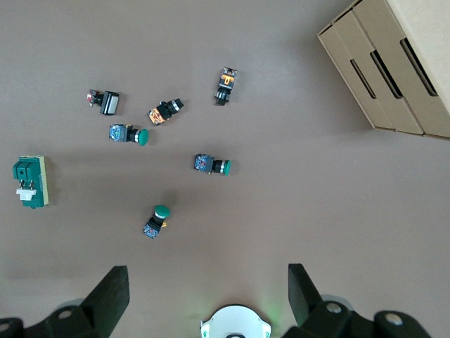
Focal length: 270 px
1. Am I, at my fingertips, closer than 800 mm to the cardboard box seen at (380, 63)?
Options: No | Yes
Yes
